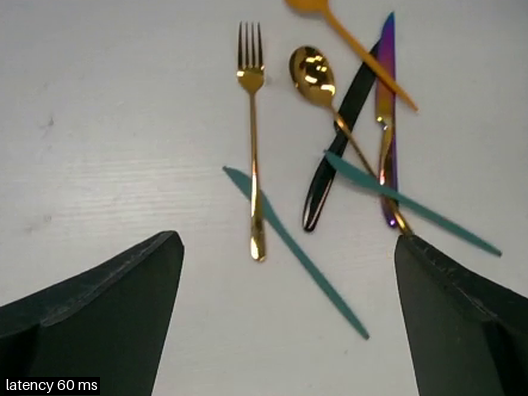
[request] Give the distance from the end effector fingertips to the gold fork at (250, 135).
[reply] Approx. 0.275 m.
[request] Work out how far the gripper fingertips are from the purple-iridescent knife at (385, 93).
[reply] Approx. 0.321 m.
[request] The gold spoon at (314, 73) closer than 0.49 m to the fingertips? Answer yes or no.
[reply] Yes.
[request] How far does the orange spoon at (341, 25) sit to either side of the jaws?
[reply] Right by 0.039 m.
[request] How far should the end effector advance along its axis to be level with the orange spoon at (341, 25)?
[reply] Approx. 0.329 m.
